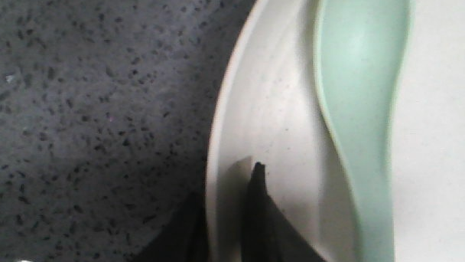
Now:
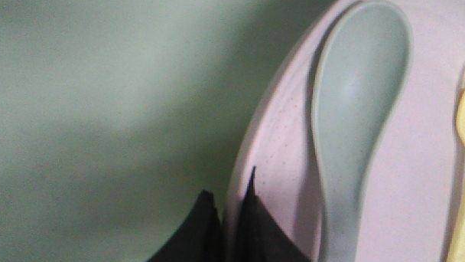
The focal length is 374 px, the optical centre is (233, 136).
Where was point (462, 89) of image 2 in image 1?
out of view
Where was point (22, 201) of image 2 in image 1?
out of view
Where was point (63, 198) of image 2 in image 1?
out of view
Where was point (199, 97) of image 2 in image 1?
out of view
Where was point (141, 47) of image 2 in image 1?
out of view
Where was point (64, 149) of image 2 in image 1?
out of view
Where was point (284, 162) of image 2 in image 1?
moved
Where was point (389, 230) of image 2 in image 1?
out of view
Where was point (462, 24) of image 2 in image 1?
out of view
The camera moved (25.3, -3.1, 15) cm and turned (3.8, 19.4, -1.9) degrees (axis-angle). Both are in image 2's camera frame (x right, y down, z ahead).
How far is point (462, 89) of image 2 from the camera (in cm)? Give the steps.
Same point in image 1: out of view, so can't triangulate
Depth ≈ 20.6 cm
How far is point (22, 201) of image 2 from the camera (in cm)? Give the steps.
Same point in image 1: out of view, so can't triangulate
Depth ≈ 13.4 cm
